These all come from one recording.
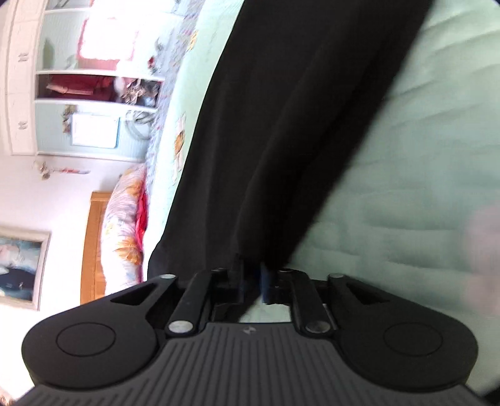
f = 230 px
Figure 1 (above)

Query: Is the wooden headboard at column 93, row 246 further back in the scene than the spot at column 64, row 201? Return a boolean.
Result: False
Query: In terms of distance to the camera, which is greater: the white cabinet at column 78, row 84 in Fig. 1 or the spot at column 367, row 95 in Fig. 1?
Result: white cabinet at column 78, row 84 in Fig. 1
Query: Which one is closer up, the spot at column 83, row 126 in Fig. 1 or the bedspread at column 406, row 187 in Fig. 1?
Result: bedspread at column 406, row 187 in Fig. 1
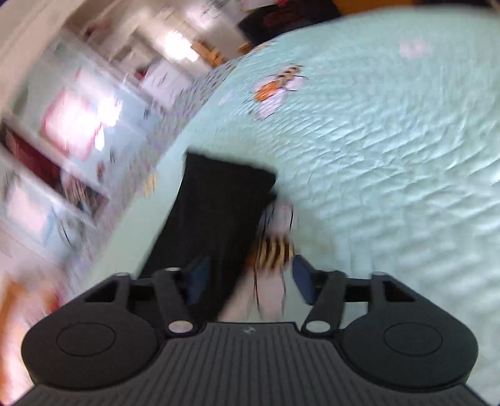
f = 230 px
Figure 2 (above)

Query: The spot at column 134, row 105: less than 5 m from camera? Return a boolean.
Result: True
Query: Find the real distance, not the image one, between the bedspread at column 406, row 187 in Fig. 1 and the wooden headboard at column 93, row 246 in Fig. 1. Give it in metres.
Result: 1.93
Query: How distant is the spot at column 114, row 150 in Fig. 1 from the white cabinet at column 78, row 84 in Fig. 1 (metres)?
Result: 0.96
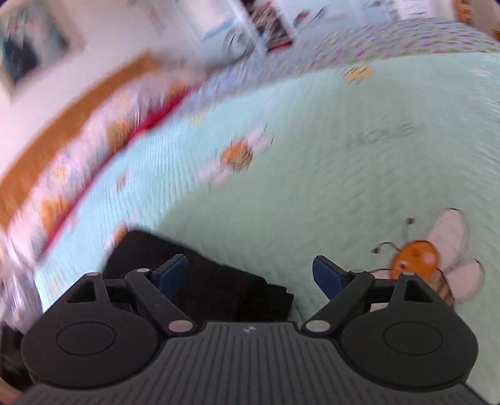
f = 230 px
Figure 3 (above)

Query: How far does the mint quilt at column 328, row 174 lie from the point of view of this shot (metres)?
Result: 0.30
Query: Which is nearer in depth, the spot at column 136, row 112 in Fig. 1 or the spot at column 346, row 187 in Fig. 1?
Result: spot at column 346, row 187 in Fig. 1
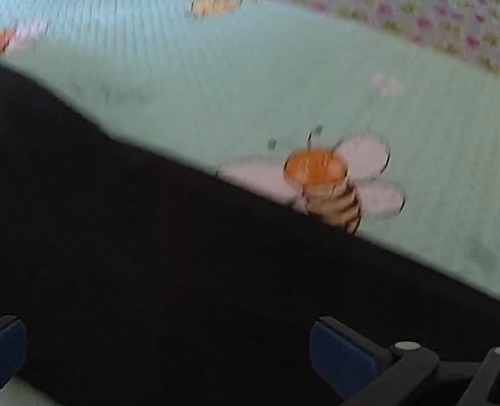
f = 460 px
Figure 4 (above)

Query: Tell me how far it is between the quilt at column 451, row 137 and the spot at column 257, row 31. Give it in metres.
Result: 0.32
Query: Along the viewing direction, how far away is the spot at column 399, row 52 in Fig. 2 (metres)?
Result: 0.22
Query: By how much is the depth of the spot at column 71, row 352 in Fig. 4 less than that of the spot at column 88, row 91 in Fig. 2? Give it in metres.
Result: 1.30
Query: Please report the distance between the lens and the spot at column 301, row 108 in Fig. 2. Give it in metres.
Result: 0.30
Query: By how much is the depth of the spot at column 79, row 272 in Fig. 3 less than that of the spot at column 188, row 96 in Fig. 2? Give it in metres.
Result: 0.59
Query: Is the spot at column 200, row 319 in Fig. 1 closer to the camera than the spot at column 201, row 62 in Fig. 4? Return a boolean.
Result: True
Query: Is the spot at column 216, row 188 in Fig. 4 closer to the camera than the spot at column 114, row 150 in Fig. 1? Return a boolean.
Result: True
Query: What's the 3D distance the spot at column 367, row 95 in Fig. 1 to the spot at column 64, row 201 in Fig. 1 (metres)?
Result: 2.53
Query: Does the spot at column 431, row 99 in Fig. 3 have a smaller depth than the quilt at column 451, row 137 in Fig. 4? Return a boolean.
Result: True
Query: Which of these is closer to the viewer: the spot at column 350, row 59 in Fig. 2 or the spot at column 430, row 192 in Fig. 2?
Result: spot at column 430, row 192 in Fig. 2
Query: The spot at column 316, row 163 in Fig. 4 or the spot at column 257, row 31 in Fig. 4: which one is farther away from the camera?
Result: spot at column 257, row 31 in Fig. 4
